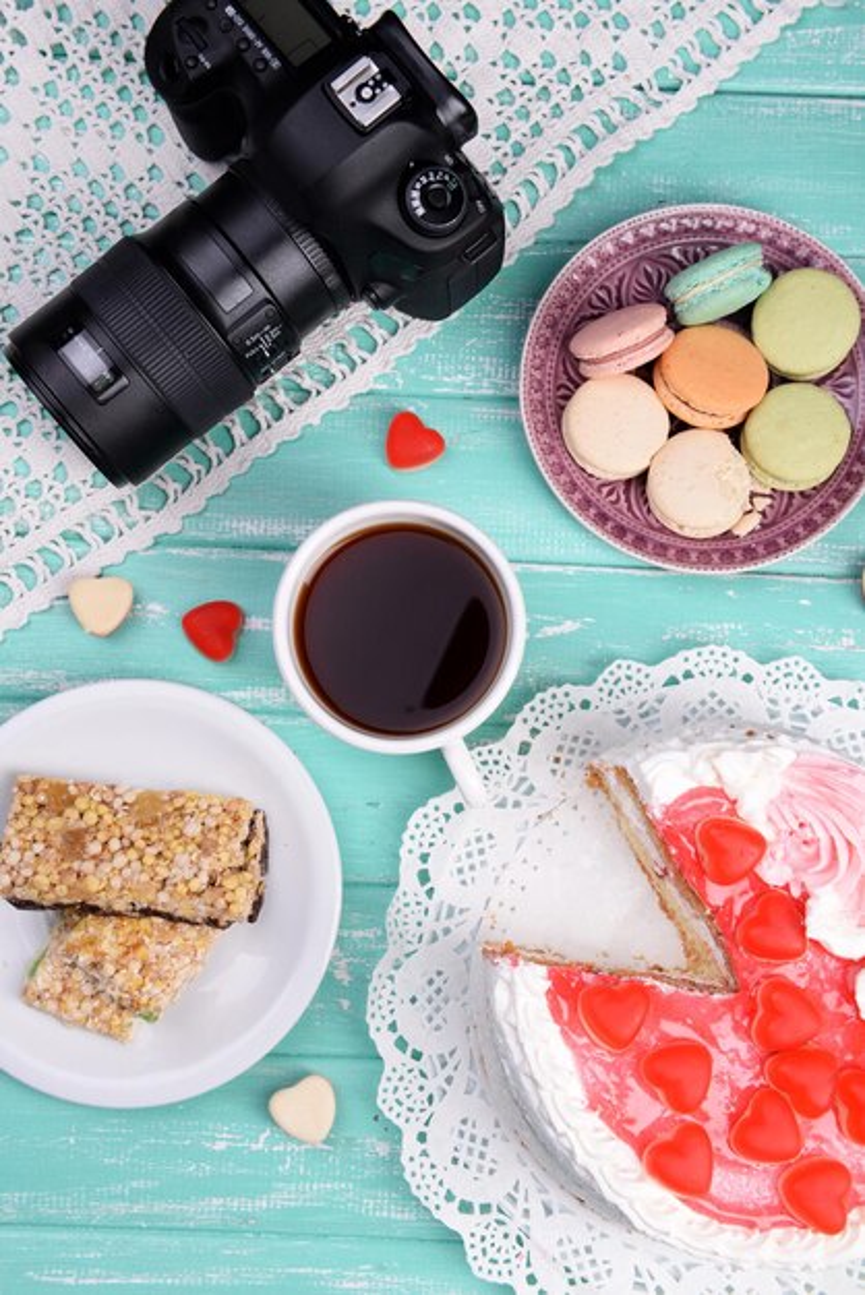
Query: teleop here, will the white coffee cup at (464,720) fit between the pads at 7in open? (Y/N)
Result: Y
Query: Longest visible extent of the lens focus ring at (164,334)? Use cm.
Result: Approximately 7.4cm
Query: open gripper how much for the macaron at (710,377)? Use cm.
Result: Approximately 4.4cm
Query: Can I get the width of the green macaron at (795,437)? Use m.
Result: Approximately 0.043m
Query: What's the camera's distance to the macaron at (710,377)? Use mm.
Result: Approximately 851mm
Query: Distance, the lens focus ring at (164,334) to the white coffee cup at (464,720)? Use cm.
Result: Approximately 18.2cm
